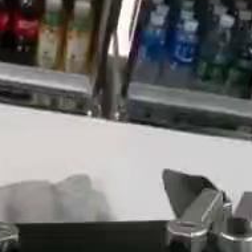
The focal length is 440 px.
### Compare the depth of the spot at [188, 65] and the spot at [39, 139]. Which is farther?
the spot at [188, 65]

### Figure out the depth difference between the spot at [173, 18] and the closer spot at [72, 219]
89.0 centimetres

### What's the depth of the spot at [139, 105] in this frame?
108.3 centimetres

### What's the distance from my viewpoint to the spot at [81, 20]?
104.2 centimetres

